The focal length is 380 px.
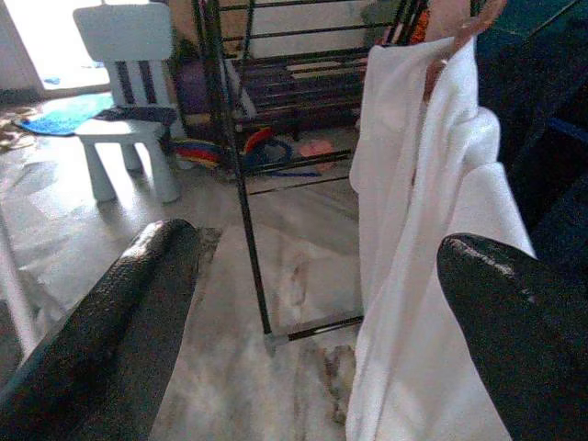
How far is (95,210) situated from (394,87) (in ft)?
4.42

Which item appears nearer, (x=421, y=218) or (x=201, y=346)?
(x=421, y=218)

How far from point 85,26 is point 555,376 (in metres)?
1.56

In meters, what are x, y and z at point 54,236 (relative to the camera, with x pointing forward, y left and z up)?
(1.243, 0.814, -0.052)

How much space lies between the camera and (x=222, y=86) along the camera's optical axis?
0.70m

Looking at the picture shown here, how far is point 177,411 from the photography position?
2.704 feet

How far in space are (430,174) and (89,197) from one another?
1456 millimetres

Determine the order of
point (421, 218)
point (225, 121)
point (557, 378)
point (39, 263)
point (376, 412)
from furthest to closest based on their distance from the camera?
point (39, 263), point (225, 121), point (376, 412), point (421, 218), point (557, 378)

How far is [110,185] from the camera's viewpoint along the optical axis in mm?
1395

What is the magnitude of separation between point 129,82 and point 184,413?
1.14 m

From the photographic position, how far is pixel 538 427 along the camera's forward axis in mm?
65

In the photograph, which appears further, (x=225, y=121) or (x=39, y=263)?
(x=39, y=263)

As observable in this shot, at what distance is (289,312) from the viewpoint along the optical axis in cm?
101.1

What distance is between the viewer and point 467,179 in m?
0.21

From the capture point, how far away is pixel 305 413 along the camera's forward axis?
82.0 centimetres

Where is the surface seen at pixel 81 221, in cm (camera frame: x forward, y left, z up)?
(130.2, 75.8, -0.3)

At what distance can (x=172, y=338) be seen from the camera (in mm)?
81

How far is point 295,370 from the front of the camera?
0.89m

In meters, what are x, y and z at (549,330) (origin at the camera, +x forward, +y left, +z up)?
(0.062, -0.042, -0.018)

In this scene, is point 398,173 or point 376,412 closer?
point 398,173

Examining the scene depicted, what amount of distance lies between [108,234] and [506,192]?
1294mm

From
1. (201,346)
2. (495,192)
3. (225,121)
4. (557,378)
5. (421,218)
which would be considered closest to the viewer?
(557,378)

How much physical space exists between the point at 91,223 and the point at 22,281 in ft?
2.90
